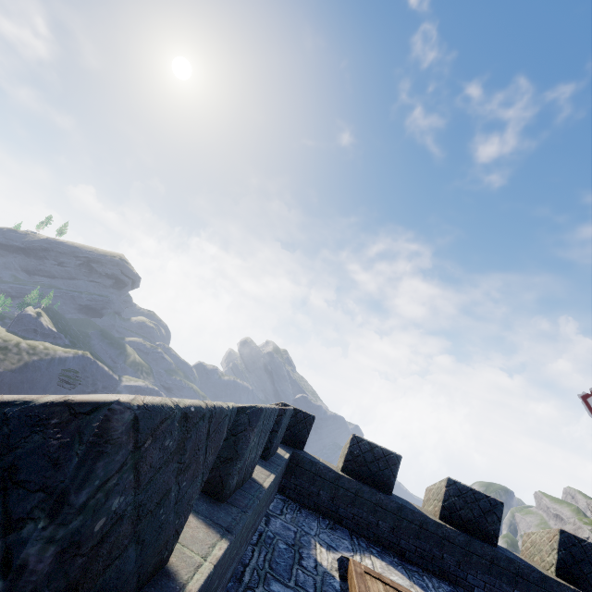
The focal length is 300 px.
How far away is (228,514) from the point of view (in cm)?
277

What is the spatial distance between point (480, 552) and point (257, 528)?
534cm

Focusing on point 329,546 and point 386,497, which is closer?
point 329,546

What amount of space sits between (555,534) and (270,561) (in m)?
7.20

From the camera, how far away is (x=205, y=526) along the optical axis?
241 cm

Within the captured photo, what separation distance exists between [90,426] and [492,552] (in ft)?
30.6

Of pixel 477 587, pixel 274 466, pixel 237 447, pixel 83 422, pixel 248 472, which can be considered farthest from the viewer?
pixel 477 587

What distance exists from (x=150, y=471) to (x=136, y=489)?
0.07 metres

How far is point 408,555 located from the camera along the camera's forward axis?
6727mm

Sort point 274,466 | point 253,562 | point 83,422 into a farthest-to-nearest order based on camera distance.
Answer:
1. point 274,466
2. point 253,562
3. point 83,422

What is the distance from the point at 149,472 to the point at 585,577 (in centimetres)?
1042

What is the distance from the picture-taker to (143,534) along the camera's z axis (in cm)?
134

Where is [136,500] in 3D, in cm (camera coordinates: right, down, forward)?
(-63, 81, 117)

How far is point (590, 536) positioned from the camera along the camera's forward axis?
234ft

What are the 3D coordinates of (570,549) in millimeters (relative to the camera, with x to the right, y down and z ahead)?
(6254, 5790, 6750)

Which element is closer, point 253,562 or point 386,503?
point 253,562

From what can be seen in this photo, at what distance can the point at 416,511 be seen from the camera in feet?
23.0

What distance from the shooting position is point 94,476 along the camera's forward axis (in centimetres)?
87

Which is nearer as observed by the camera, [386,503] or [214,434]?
[214,434]

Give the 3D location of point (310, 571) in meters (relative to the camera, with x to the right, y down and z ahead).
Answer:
(0.22, 4.23, 4.55)

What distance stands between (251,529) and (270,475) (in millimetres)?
893

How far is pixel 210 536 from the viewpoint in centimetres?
231

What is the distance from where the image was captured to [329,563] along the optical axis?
5035 mm
